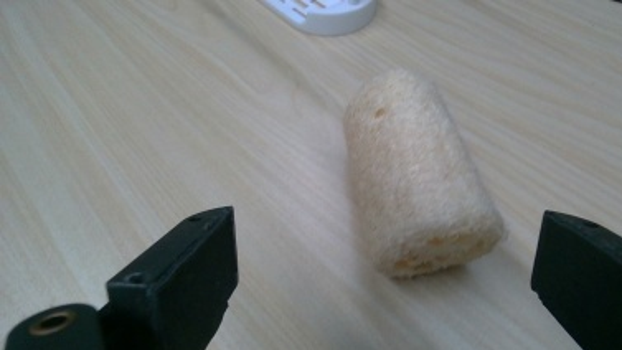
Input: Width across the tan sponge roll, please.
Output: Around 4.7 centimeters, I'd say.
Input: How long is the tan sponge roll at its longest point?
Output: About 8.3 centimeters, I think.
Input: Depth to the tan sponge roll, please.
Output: It's roughly 11.6 centimeters from the lens.
